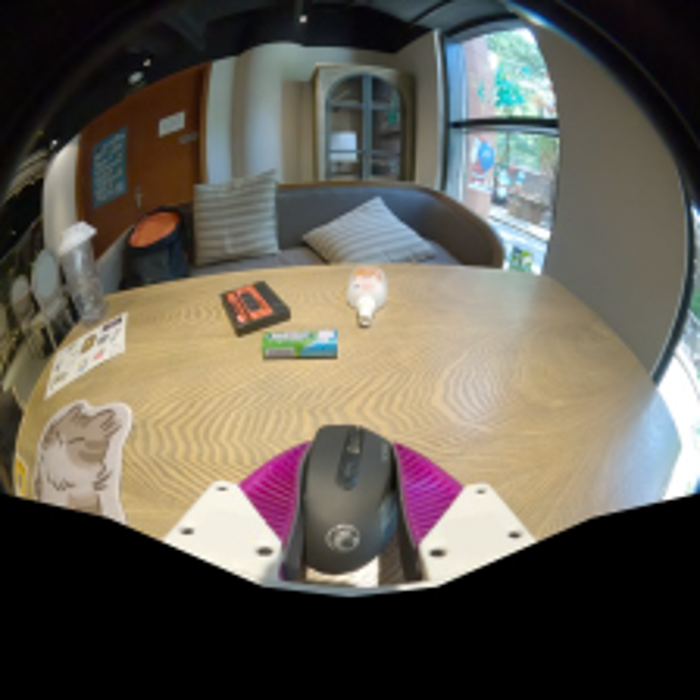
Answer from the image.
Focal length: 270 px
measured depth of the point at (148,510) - 14.9 cm
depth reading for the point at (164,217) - 103.6 cm
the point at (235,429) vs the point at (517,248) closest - the point at (235,429)
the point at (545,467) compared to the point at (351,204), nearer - the point at (545,467)
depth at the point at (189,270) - 111.2 cm
